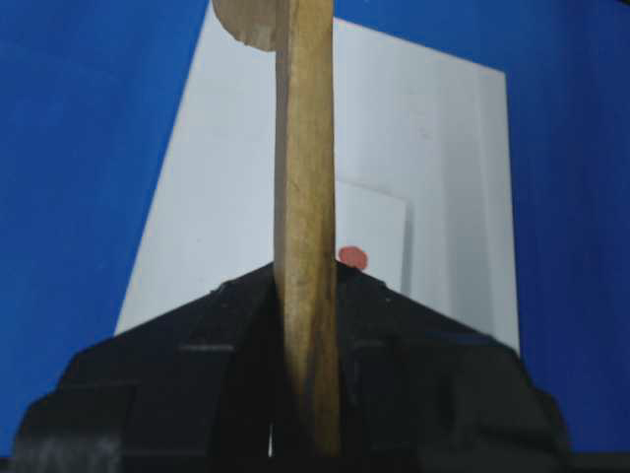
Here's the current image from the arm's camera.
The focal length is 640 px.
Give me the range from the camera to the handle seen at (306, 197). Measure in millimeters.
126
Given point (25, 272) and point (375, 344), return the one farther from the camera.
point (25, 272)
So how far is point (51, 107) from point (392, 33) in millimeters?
239
